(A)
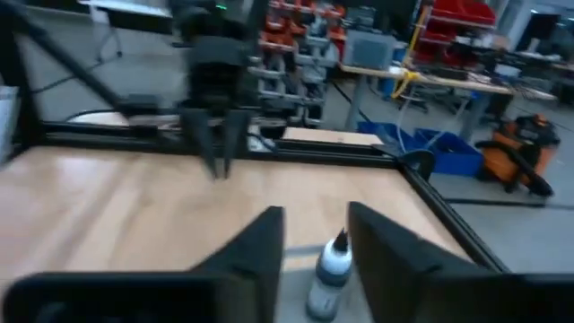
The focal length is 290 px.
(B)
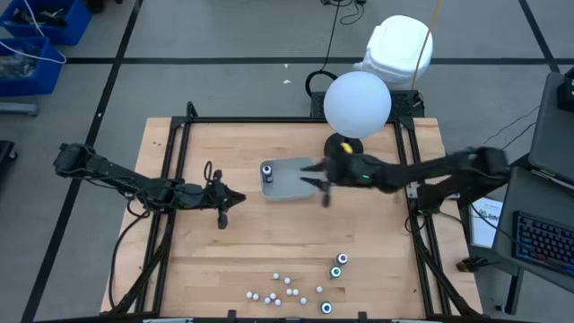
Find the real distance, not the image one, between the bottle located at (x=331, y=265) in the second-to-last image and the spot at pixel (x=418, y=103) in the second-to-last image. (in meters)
4.19 m

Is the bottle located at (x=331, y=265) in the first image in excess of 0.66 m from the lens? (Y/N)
N

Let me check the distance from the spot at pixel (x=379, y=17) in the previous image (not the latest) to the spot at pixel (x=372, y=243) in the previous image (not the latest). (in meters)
4.58 m

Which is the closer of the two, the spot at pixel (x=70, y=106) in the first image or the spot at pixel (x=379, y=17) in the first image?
The spot at pixel (x=70, y=106) in the first image

